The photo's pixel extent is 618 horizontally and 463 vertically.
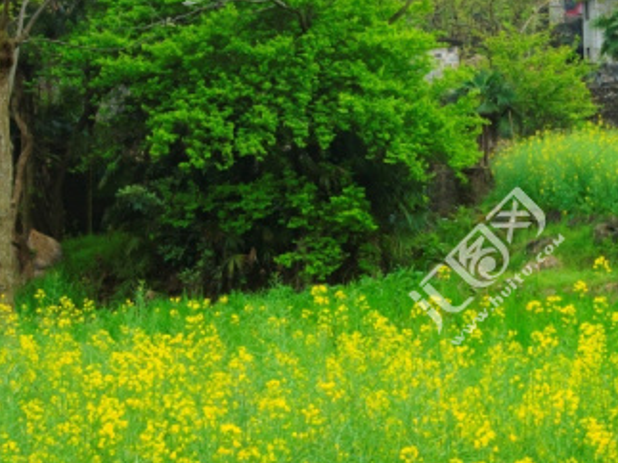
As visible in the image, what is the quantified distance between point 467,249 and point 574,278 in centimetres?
242

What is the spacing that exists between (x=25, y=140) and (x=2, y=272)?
8.47 m

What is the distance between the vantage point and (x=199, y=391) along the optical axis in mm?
6277

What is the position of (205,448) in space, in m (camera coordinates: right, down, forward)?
(-0.44, 0.94, 5.14)

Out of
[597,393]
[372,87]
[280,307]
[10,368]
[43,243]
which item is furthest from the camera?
[43,243]

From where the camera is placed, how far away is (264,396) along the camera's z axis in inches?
232

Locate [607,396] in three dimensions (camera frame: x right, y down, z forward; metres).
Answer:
(1.49, 0.83, 5.64)

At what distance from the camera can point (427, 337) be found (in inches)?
344

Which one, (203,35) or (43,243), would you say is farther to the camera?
(43,243)

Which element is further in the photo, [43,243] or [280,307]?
[43,243]

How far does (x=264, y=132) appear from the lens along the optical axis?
14403mm

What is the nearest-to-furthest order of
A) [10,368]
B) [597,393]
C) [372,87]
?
1. [597,393]
2. [10,368]
3. [372,87]

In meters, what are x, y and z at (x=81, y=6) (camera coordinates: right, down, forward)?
(-3.40, -3.42, 18.58)

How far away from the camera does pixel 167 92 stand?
15.1 meters

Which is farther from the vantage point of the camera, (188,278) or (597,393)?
(188,278)

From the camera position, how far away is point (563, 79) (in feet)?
73.4

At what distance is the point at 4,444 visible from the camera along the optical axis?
533cm

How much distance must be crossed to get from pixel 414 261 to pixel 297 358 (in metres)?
7.92

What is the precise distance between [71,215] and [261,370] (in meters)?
14.3

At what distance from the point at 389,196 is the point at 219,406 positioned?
9.89 meters

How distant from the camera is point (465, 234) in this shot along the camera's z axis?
15746 mm

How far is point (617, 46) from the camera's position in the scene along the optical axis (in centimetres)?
3008

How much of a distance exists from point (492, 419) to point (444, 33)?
2190 centimetres
